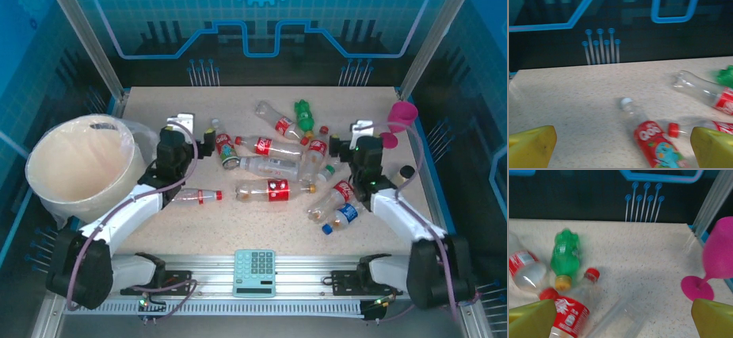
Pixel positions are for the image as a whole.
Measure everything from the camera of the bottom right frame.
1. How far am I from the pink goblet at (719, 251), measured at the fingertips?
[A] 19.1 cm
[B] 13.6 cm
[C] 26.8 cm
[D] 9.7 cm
[A] 19.1 cm
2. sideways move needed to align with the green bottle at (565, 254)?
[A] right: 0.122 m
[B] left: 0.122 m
[B] left: 0.122 m
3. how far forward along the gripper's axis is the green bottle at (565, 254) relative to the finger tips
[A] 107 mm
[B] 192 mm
[B] 192 mm
